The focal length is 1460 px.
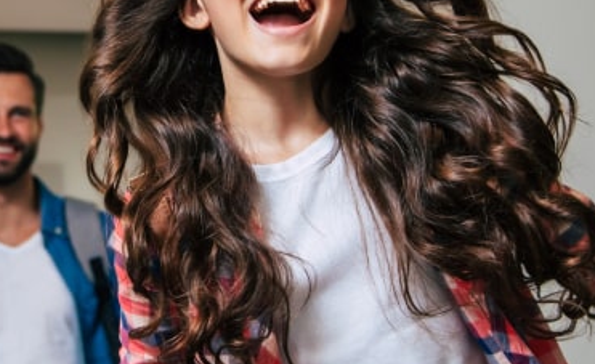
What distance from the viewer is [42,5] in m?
5.00

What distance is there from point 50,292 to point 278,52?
1363 millimetres

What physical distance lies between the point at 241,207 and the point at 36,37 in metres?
4.15

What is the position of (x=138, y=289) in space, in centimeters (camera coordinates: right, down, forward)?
(-14, 9, 127)

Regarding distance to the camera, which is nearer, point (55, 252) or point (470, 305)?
point (470, 305)

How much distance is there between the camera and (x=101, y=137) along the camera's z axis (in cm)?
141

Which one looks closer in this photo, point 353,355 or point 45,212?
point 353,355

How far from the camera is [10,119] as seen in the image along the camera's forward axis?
105 inches

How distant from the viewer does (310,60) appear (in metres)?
1.33

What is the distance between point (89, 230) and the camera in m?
2.67

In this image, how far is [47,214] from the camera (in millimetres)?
2666

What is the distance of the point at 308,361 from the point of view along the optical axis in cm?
128

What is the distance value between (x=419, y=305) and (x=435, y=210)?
8 centimetres

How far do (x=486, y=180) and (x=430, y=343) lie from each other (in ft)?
0.50

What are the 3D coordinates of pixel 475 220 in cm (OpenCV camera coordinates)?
(16, 3, 130)

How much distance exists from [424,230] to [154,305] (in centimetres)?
24

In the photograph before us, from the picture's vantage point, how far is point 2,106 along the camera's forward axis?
2662 millimetres

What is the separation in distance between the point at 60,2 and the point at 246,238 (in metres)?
3.86

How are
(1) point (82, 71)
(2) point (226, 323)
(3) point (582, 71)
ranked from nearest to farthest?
1. (2) point (226, 323)
2. (1) point (82, 71)
3. (3) point (582, 71)

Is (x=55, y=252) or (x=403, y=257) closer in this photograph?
(x=403, y=257)

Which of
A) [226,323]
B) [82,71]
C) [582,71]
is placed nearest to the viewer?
[226,323]

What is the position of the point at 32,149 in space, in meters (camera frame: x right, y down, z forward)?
(-0.49, -0.06, 2.70)

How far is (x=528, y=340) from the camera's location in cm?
134
